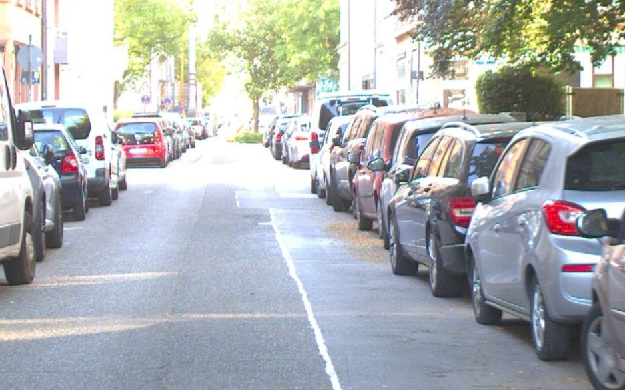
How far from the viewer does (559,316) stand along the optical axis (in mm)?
14324

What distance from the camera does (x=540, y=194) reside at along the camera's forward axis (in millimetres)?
14898

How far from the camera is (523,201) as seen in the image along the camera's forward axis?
15.4 m

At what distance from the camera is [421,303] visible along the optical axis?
18439 millimetres

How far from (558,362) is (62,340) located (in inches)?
131

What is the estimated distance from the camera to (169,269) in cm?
2204

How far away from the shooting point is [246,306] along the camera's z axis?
17821 mm

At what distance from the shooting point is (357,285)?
66.4ft

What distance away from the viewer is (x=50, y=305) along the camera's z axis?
59.1ft

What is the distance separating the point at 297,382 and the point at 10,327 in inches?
153

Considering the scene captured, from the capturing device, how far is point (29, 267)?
67.2ft

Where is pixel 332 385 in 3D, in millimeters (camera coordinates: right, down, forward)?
(108, 1057, 12801)

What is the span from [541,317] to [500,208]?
129cm

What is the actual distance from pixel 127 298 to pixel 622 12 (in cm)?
1909

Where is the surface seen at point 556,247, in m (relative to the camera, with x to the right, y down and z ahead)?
(1.48, 0.31, 13.87)

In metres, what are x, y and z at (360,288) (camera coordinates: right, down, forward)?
(0.42, 0.80, 19.82)
